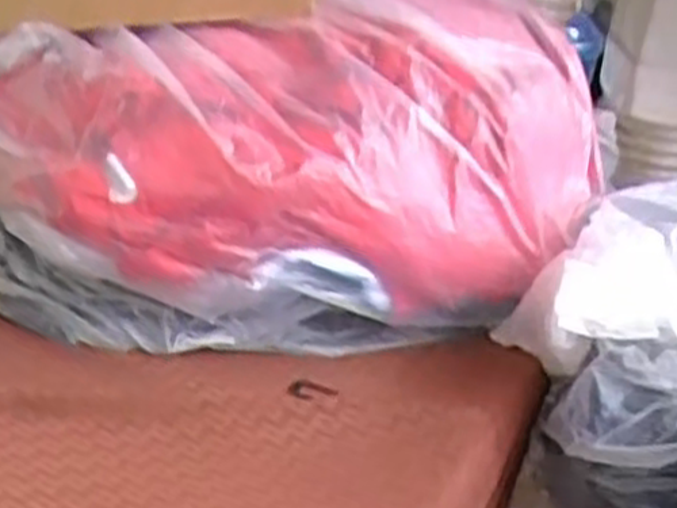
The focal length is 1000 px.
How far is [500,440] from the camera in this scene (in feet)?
2.549

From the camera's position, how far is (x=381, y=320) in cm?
80.9

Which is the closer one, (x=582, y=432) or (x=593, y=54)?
(x=582, y=432)

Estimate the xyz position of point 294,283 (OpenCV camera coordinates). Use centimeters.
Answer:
(-3.2, 2.2, 73.5)

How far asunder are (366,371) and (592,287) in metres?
0.183

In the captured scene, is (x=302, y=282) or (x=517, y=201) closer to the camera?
(x=302, y=282)

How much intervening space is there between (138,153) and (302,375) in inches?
8.41

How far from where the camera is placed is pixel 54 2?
0.779 metres

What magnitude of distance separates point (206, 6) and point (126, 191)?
201 mm

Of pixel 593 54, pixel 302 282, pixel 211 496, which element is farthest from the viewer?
pixel 593 54

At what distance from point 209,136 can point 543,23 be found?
41.0 cm

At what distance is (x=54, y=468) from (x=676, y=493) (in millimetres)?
440

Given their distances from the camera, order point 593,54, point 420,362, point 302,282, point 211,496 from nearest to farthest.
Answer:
1. point 211,496
2. point 302,282
3. point 420,362
4. point 593,54

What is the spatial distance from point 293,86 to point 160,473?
0.987 ft

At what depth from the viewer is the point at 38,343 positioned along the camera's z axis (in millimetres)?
773

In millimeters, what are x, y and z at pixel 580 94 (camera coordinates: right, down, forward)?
(217, -144, 921)

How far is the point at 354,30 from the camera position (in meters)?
0.806

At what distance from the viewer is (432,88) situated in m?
0.780

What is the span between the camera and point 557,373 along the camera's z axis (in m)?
0.847

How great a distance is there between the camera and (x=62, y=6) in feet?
2.571

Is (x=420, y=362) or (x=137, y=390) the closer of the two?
(x=137, y=390)

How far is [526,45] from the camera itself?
885mm

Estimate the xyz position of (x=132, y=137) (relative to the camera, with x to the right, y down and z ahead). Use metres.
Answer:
(-0.144, -0.081, 0.694)
